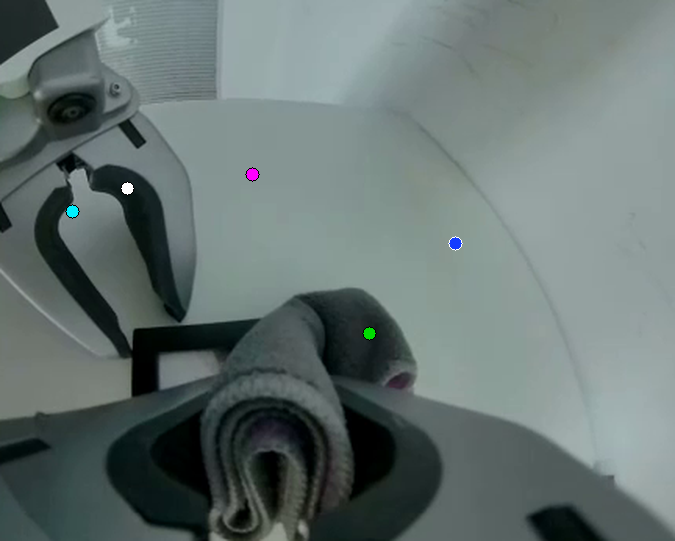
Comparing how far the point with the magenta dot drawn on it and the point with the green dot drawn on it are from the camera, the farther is the point with the magenta dot drawn on it.
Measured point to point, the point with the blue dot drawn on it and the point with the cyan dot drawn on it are 38.0 cm apart.
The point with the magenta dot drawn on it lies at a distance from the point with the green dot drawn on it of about 18.0 cm.
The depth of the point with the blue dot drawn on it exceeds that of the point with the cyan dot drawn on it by 14.1 cm.
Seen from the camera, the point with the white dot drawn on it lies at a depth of 8.6 cm.
